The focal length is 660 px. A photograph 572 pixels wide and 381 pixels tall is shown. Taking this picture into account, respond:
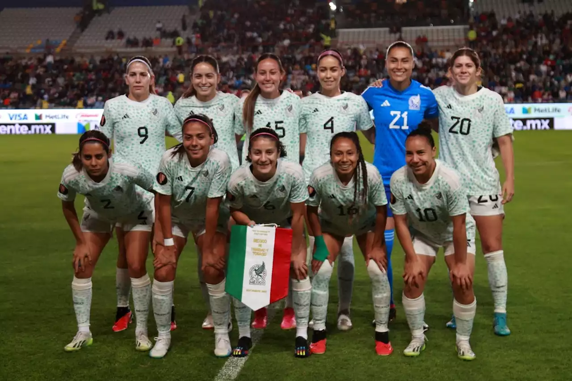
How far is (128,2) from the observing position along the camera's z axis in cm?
3891

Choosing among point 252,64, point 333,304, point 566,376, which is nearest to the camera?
point 566,376

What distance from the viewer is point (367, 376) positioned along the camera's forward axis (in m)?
4.26

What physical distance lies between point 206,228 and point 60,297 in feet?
7.44

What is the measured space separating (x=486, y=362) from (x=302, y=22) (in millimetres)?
31671

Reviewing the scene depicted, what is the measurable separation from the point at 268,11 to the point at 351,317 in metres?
31.9

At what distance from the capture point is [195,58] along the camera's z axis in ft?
17.9

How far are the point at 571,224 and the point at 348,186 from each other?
5644mm

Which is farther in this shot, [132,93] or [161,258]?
[132,93]

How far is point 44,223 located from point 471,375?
7209 millimetres

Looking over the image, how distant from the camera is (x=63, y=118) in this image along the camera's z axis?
24.9m

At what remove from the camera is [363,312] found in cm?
573

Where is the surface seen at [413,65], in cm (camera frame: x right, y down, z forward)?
(102, -101, 527)

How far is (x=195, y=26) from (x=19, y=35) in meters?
10.1

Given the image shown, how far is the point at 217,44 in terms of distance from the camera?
33.7 metres

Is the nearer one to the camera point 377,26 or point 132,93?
point 132,93

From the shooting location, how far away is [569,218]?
9484 millimetres

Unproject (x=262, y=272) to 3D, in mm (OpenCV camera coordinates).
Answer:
(-158, 565, 4508)

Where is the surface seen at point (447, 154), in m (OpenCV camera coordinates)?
(1.26, -0.28, 5.13)

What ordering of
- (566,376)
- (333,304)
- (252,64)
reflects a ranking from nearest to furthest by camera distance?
(566,376)
(333,304)
(252,64)

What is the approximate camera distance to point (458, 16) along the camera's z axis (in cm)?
3347

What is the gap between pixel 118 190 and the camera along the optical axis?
4797 millimetres

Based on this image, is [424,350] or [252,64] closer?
[424,350]
